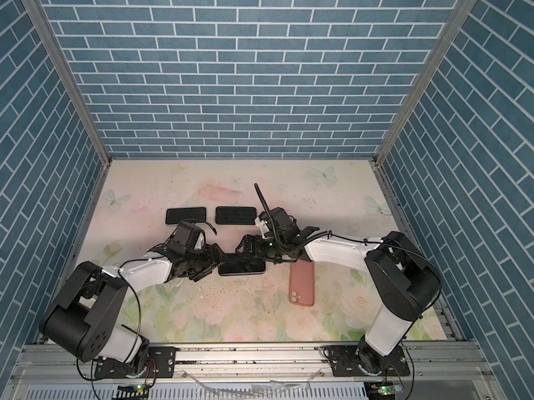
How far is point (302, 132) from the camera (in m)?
1.168
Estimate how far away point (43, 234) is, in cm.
85.8
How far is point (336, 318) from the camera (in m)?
0.831
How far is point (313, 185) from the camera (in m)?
1.157
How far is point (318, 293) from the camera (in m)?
0.874
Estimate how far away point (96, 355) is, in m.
0.457
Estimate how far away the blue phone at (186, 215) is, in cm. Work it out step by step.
Endpoints: (165, 215), (207, 215)
Physical size ≈ 15.5 cm
Size in pixels = 207 − 165 = 42 px
Focal length ≈ 290 px
Distance from the camera = focal length × physical size ÷ size in pixels = 290 × 15.5 ÷ 42 = 107.0 cm
